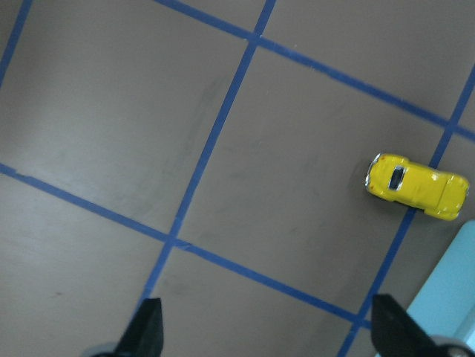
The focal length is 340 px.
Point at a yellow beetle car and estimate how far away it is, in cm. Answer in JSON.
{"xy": [395, 178], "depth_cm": 35.4}
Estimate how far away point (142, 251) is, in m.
0.392
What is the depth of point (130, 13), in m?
0.369
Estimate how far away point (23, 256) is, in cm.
39.4
